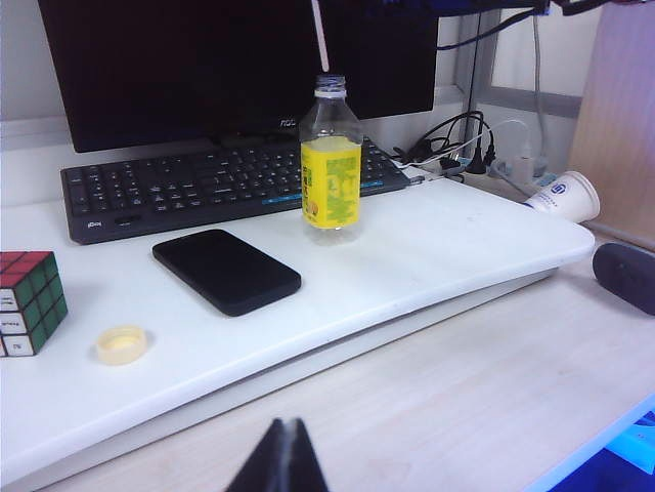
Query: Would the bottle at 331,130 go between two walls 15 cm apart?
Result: Yep.
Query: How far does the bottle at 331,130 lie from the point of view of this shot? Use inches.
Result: 18.0 in.
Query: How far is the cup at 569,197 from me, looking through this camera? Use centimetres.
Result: 61.8 cm.
